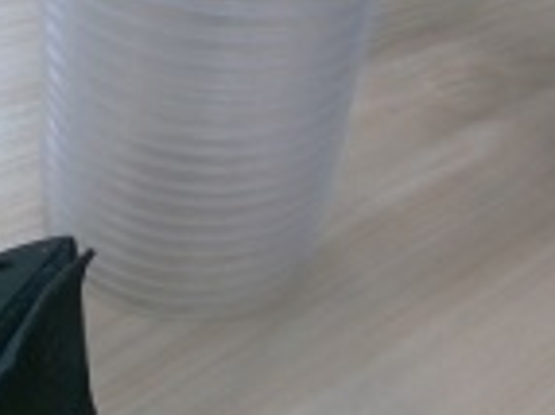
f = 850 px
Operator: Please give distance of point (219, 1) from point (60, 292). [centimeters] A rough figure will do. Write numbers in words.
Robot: eight centimetres
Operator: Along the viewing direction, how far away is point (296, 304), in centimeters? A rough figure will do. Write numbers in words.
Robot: twenty-one centimetres
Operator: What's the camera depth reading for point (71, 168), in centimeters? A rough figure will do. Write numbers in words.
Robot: eighteen centimetres
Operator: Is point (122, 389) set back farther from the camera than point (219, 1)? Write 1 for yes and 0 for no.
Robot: 1
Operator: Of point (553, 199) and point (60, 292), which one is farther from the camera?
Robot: point (553, 199)
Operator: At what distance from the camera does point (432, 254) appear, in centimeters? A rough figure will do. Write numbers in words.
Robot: twenty-three centimetres
